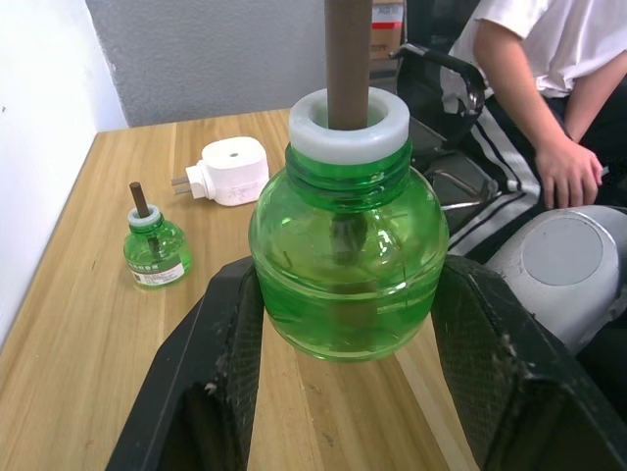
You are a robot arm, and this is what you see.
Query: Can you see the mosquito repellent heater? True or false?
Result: True.
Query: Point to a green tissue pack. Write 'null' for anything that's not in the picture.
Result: null
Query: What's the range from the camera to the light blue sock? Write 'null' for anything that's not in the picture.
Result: null
